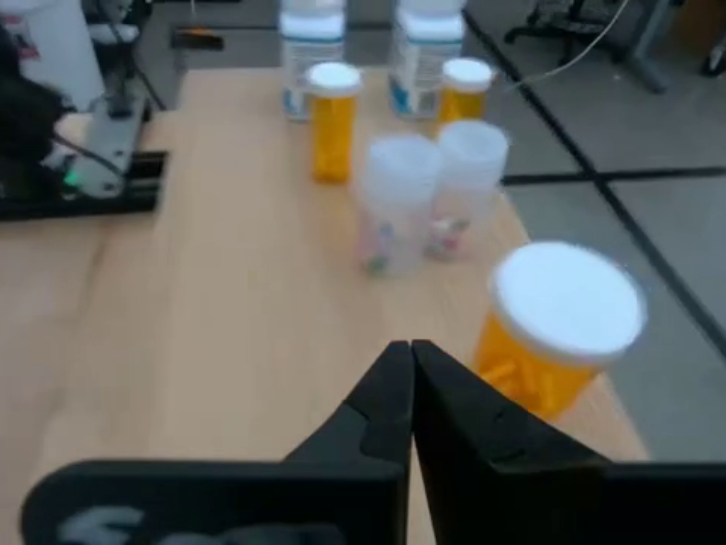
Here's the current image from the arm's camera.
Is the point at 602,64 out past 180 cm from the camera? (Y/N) Y
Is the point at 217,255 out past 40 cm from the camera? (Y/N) N
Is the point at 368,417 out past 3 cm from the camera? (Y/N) Y
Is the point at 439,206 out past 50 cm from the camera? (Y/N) N
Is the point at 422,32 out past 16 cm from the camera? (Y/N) Y
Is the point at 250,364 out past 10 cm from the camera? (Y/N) Y
